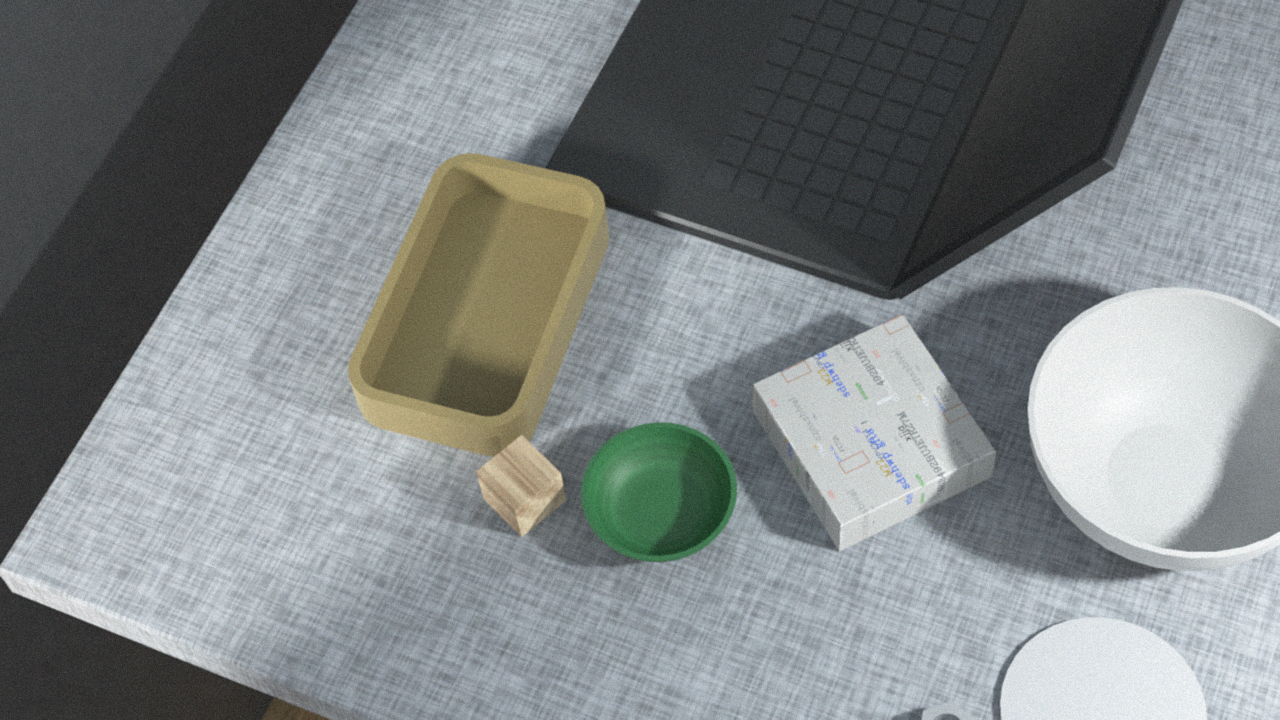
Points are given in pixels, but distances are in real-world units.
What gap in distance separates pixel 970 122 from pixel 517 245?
26.6 centimetres

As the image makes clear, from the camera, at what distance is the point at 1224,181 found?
1.19 metres

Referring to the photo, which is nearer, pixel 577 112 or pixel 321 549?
pixel 321 549

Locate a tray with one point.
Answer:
[480,304]

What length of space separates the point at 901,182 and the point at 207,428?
407 mm

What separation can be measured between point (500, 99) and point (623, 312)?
16.9cm

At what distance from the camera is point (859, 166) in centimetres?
119.9

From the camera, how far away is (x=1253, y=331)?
1082 mm

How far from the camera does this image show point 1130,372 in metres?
1.11

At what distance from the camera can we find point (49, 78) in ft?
4.06

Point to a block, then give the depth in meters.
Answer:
(521,485), 1.087 meters

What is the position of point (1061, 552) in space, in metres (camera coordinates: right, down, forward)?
(0.215, 0.098, 1.082)

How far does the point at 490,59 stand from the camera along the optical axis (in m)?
1.27

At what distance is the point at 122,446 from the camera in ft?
3.77

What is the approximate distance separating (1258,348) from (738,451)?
27.2cm

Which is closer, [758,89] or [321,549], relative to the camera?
[321,549]

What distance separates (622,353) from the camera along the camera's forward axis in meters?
1.16

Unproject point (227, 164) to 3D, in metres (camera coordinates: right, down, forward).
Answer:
(-0.287, -0.136, 1.478)
